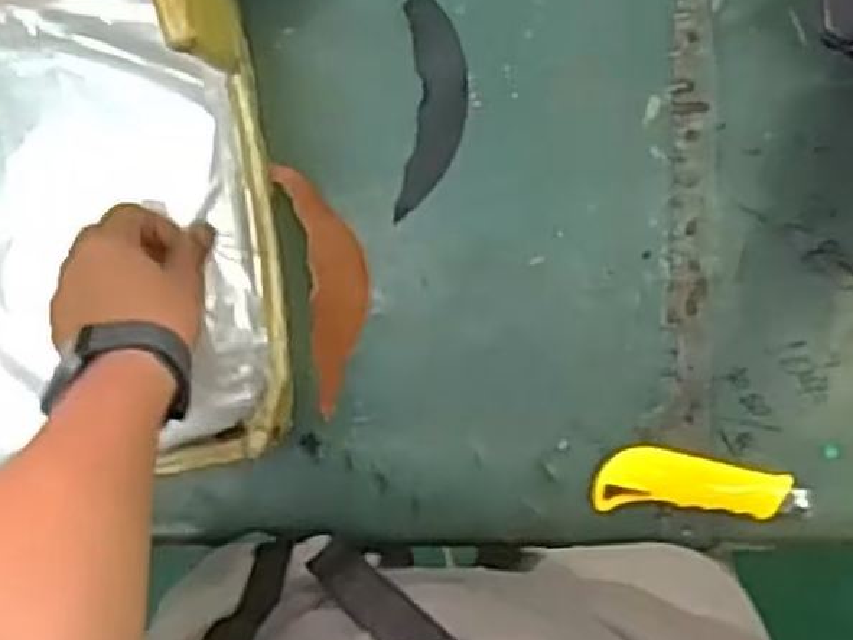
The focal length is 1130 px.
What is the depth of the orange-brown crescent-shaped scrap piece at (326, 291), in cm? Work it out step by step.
Edges: (286, 165), (328, 420)
True span ≈ 17.1 cm
Apparent span = √((328 - 286)² + (420 - 165)²) = 258 px
Depth = focal length × true span / apparent span = 1130 × 17.1 / 258 = 74.9 cm
